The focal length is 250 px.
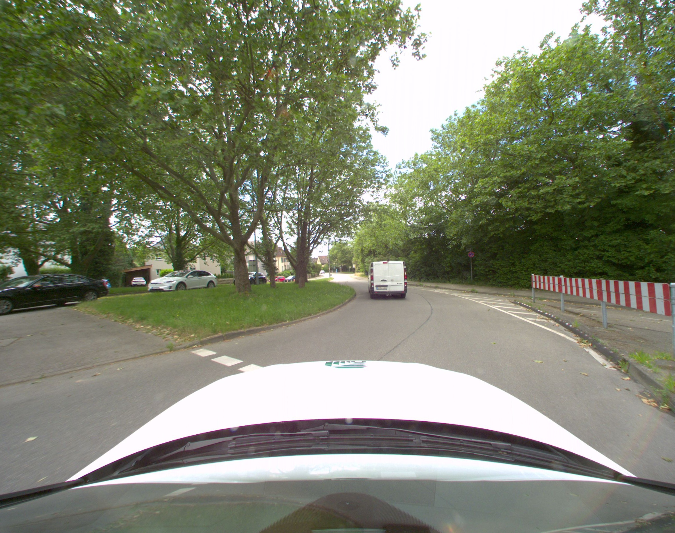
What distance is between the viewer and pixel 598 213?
38.0 feet

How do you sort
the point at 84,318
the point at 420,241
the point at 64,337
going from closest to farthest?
the point at 64,337, the point at 84,318, the point at 420,241

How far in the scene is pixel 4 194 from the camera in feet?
47.4

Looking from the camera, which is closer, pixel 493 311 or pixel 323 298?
pixel 493 311

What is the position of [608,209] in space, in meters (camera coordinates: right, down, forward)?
(11.87, -2.46, 11.26)

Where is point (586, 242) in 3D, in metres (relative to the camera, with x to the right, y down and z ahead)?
(11.47, -1.06, 11.88)

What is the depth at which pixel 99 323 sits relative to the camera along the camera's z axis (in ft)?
21.5

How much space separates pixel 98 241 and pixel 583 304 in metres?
31.9

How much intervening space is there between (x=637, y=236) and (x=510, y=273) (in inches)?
223

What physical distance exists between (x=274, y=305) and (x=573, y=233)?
14.5m

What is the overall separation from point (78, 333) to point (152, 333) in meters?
1.57

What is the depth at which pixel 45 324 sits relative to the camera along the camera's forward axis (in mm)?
6527

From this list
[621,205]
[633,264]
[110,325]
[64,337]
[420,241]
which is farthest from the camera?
[420,241]

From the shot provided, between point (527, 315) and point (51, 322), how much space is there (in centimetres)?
1350

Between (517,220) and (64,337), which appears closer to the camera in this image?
(64,337)

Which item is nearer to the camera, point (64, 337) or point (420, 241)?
point (64, 337)

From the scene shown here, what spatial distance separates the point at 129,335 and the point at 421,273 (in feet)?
81.4

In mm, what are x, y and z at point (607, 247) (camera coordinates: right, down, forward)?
(13873, -908, 13191)

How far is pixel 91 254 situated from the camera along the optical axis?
20.5 m

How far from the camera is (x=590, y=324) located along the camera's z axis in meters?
6.19

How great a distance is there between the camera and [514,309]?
9.10 m

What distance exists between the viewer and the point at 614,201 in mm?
10145

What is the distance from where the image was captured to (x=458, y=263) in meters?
21.1
